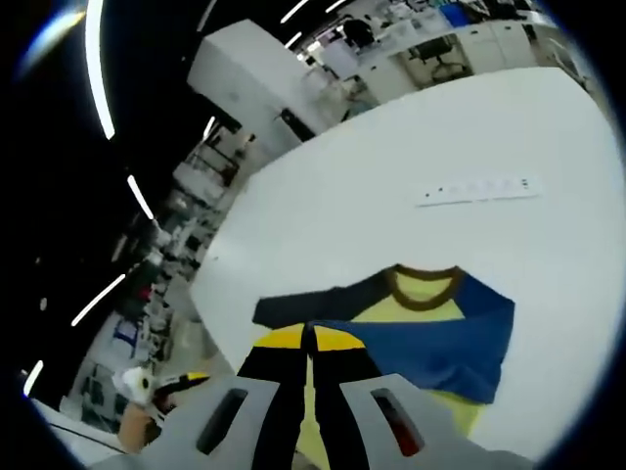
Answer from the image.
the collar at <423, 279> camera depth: 31.2cm
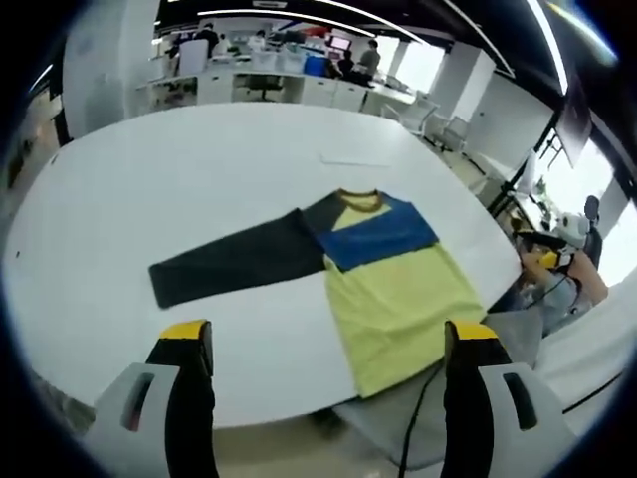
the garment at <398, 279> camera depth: 40.3cm
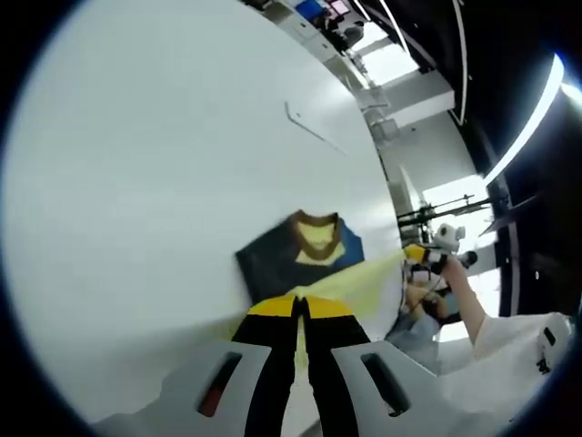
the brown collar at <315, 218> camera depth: 31.0cm
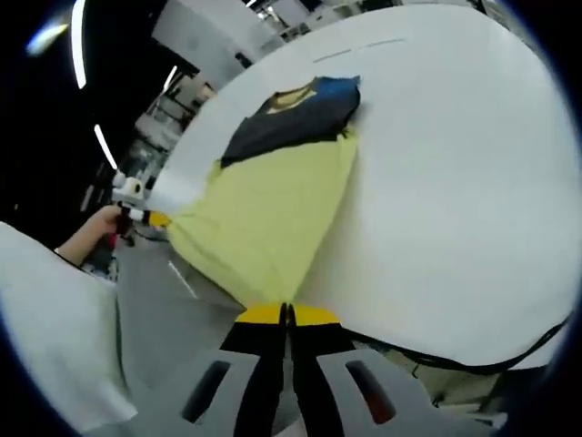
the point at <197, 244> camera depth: 25.1cm
